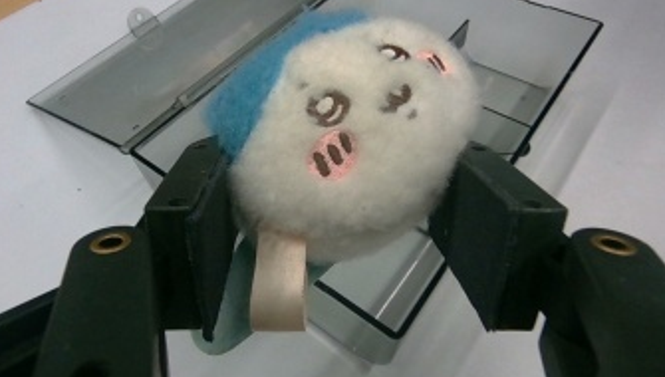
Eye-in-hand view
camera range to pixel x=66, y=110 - 24 cm
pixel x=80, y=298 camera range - 5 cm
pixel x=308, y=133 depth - 7 cm
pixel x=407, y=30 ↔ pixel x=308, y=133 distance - 3 cm
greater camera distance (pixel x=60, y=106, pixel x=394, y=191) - pixel x=60, y=106
